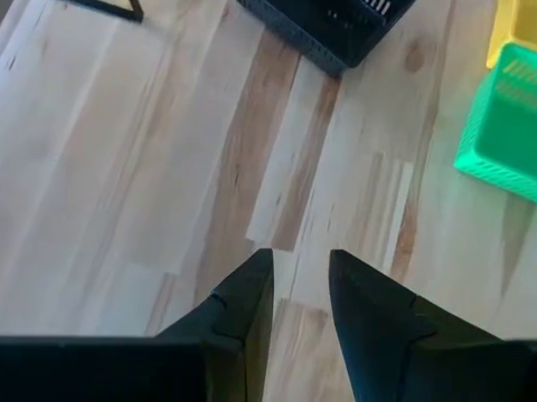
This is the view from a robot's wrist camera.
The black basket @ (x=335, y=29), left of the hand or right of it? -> right
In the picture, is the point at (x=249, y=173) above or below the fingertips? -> above
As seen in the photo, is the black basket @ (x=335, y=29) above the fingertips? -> yes
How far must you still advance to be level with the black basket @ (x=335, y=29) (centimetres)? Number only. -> 28.3
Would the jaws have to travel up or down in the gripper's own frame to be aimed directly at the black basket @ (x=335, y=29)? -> up
